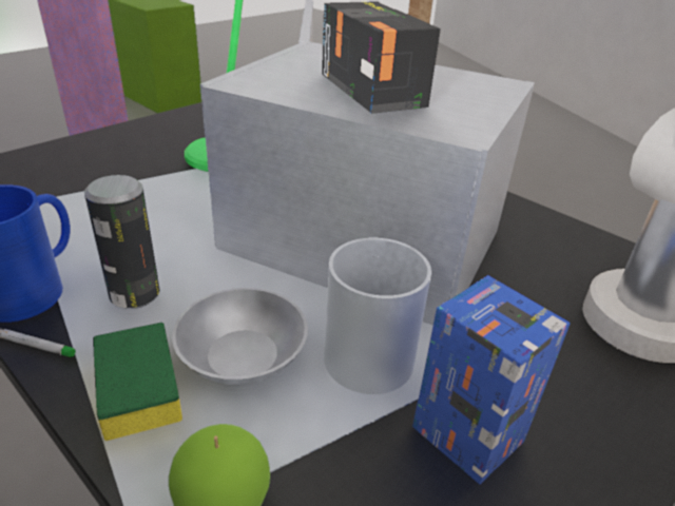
Between the mug at (x=29, y=253) and pixel (x=140, y=475), which is nearer the lens?
Options: pixel (x=140, y=475) | the mug at (x=29, y=253)
-> pixel (x=140, y=475)
Give me the depth of the box at (x=379, y=55).
Options: 49.5 centimetres | 86.9 centimetres
-> 49.5 centimetres
Report the point-to-point distance between the mug at (x=29, y=253) and the box at (x=379, y=55).
Options: 13.8 centimetres | 63.8 centimetres | 38.3 centimetres | 23.0 centimetres
-> 38.3 centimetres
Which is the closer of the two, the can at (x=123, y=240) or pixel (x=459, y=390)?
Options: the can at (x=123, y=240) | pixel (x=459, y=390)
-> pixel (x=459, y=390)
